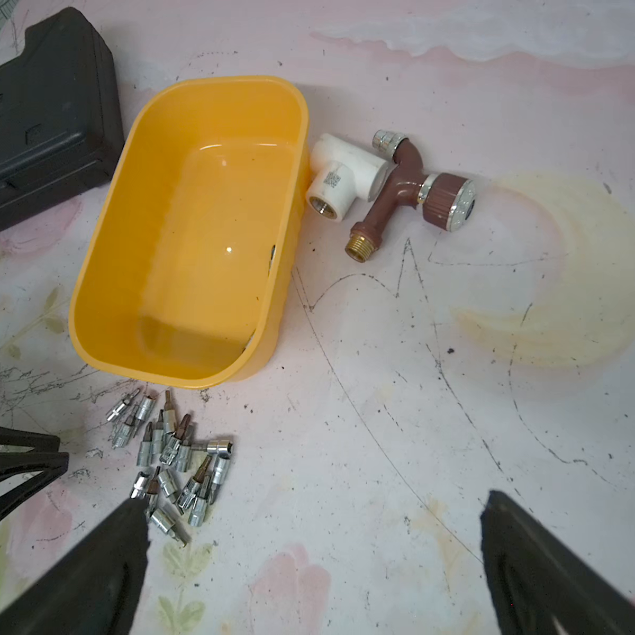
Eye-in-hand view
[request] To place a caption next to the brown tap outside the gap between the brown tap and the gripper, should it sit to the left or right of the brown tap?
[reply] Right.
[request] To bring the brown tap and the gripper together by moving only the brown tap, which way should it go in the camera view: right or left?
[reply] Left.
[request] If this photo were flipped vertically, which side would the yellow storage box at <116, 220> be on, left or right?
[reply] Left.
